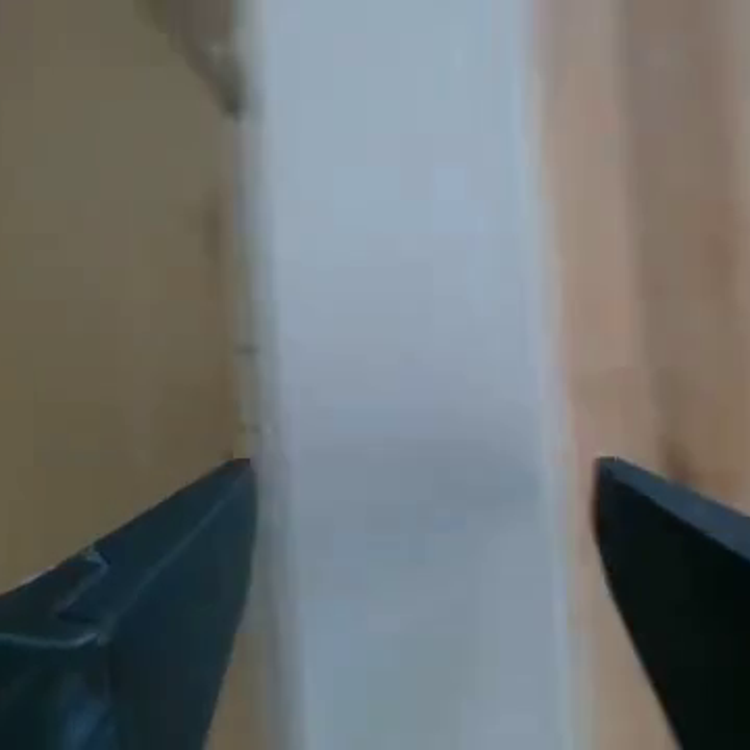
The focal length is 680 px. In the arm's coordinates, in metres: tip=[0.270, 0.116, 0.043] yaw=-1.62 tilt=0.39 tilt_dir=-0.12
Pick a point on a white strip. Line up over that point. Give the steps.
White strip: at (411, 426)
Where the gripper would land: (404, 460)
Error right in the picture: about 0.003 m
Error up in the picture: about 0.008 m
Picture right, in the arm's axes = (cos(yaw), sin(yaw)) = (cos(-1.62), sin(-1.62)) = (-0.049, -0.999)
Picture up, in the arm's axes = (-sin(yaw), cos(yaw)) = (0.999, -0.049)
Move = error right * picture right + error up * picture up = 0.003 * (-0.049, -0.999) + 0.008 * (0.999, -0.049) = (0.008, -0.003) m
Goal = tip + move = (0.270, 0.116) + (0.008, -0.003) = (0.278, 0.113) m
Length of the move = sqrt(0.008^2 + (-0.003)^2) = 0.009 m
Lined up already (within 0.02 m)? 0.009 < 0.02, so yes
